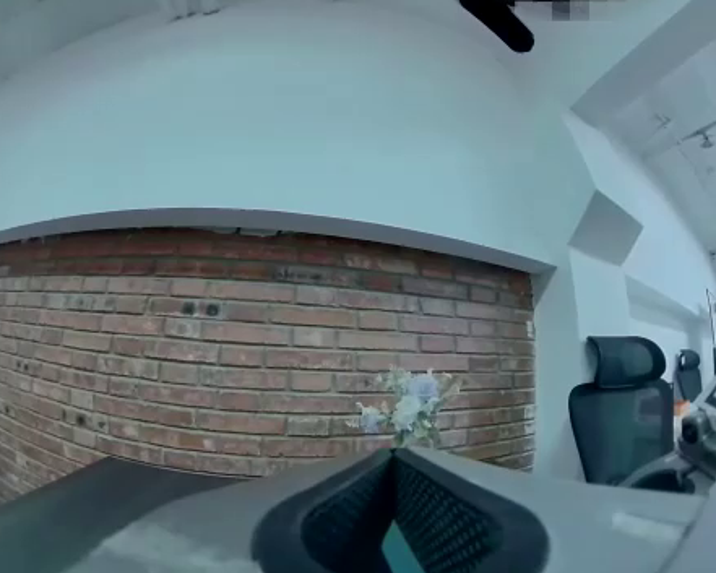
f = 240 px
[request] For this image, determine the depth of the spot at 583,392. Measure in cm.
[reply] approximately 45.5 cm
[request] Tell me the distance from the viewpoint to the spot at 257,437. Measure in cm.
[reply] approximately 52.5 cm
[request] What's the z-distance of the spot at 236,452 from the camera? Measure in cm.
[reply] approximately 50.5 cm
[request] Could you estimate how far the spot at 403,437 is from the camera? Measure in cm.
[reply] approximately 39.3 cm
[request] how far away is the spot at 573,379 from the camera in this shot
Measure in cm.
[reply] approximately 55.1 cm
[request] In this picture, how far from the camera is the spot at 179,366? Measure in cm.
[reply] approximately 54.2 cm
